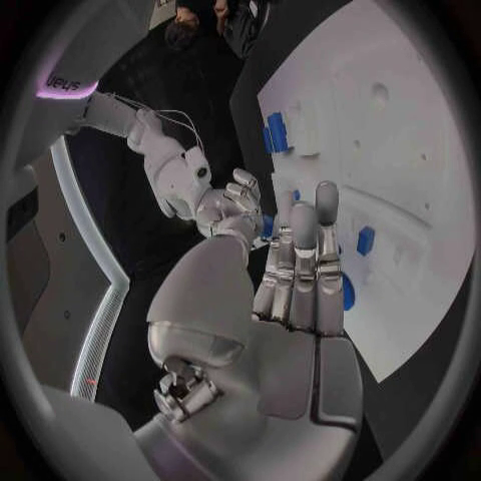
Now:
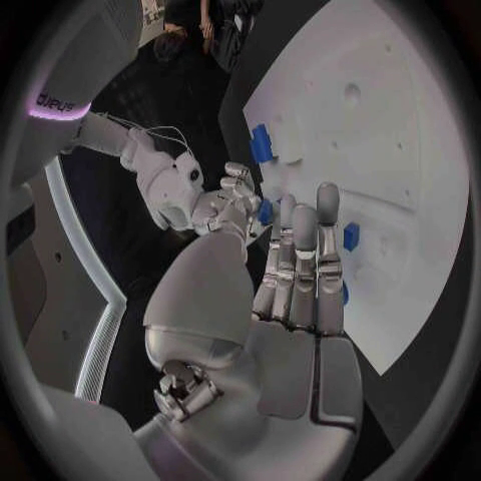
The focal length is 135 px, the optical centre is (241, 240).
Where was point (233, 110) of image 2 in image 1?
[247, 97]
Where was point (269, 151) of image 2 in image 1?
[283, 141]
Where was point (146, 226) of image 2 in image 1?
[153, 210]
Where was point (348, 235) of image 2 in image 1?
[363, 239]
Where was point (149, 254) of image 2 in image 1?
[154, 237]
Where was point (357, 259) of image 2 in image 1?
[369, 264]
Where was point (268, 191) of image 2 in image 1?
[280, 182]
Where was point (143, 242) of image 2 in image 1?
[149, 224]
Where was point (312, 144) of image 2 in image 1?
[331, 140]
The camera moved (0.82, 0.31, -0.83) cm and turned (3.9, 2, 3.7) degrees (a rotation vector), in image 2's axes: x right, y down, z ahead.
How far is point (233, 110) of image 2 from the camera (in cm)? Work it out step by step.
Same point in image 1: (247, 97)
Lens distortion: small
Corrected for the turn = (247, 97) rotated by (-3.9, -2, -3.7) degrees = (234, 115)
Shift in y = 115 - 110 = 5 px, too small to triangulate
Depth ≈ 35.7 cm
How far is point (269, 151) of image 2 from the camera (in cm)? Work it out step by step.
Same point in image 1: (283, 141)
Lens distortion: too large to triangulate
Depth ≈ 23.3 cm
